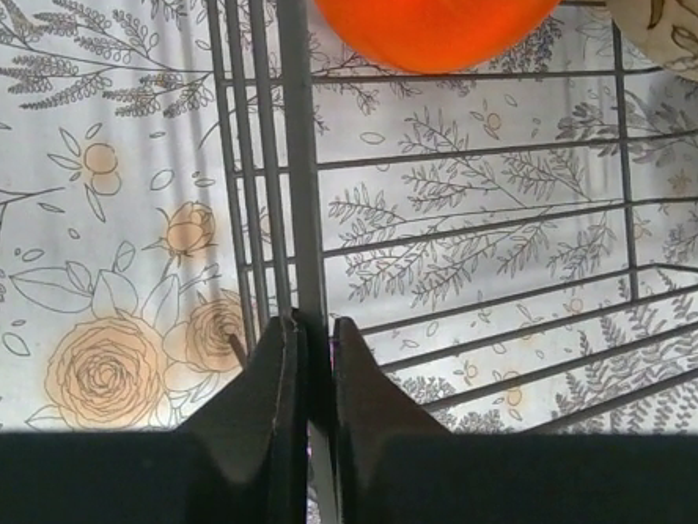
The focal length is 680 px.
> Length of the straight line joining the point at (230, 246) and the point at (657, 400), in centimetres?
I'd say 25.3 cm.
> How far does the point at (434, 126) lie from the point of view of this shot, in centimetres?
That's 28.6 cm.
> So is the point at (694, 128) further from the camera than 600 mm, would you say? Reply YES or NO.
NO.
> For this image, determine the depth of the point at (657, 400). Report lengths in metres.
That's 0.365 m.
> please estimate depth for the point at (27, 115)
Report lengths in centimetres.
The depth is 20.9 cm.
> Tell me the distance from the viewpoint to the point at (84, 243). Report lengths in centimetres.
21.9 cm from the camera.
